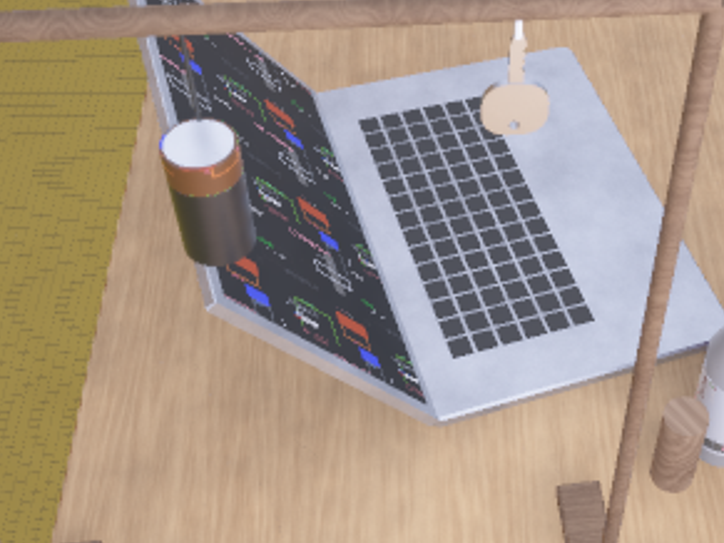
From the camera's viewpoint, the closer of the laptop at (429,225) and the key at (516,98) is the key.
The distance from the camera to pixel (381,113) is 41.4 inches.
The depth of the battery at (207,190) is 16.9 inches.
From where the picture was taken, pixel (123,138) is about 88.7 inches away.
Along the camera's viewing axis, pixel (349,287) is 33.9 inches out.
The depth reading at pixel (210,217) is 17.3 inches.
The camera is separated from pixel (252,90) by 37.2 inches.
